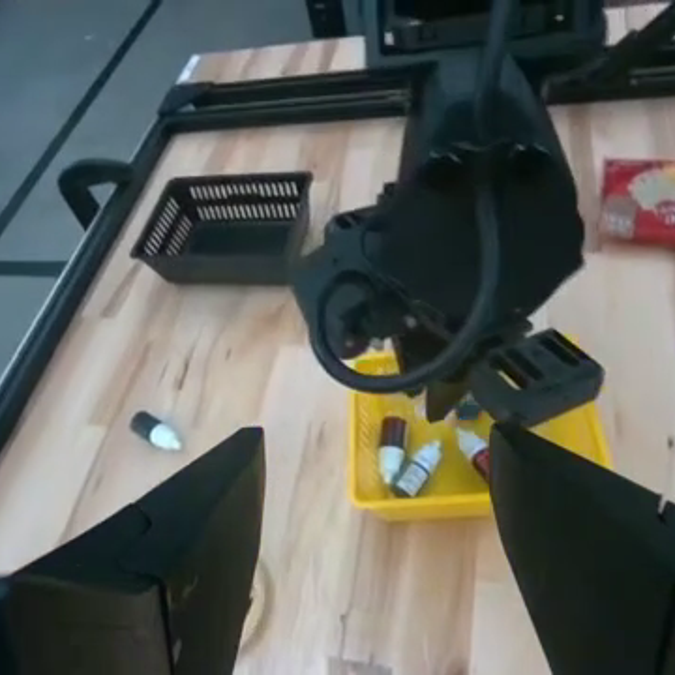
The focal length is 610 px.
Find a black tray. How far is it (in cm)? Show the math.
Position in the image: (225, 227)
Opposite edges: (145, 228), (306, 228)
Apparent span = 306 - 145 = 161 px
Physical span ≈ 16.1 cm
Depth = focal length · physical span / apparent span = 610 · 16.1 / 161 = 61.0 cm
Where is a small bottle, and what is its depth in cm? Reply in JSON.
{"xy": [419, 471], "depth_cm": 41.4}
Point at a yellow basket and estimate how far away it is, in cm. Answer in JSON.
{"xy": [456, 505], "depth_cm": 36.7}
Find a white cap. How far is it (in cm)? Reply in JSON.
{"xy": [471, 443], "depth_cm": 42.3}
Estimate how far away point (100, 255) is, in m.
0.653
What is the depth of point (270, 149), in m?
0.713
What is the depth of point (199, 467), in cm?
8.5
